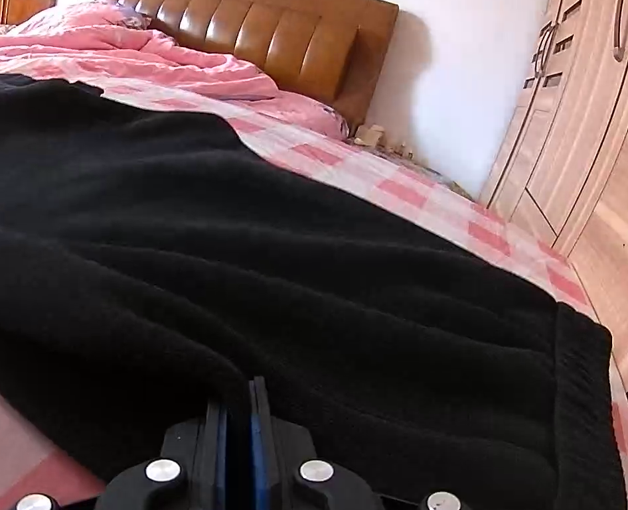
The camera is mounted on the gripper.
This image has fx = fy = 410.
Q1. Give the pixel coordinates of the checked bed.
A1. 461,203

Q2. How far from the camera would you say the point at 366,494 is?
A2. 2.7 inches

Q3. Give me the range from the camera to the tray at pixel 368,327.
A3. Not found

